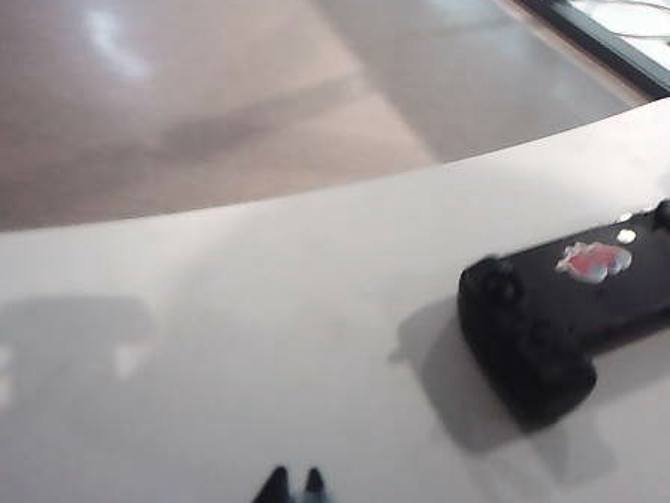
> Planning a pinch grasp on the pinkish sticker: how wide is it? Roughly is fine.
4 cm.
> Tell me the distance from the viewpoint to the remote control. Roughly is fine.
42 cm.
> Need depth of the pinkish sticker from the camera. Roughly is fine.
46 cm.
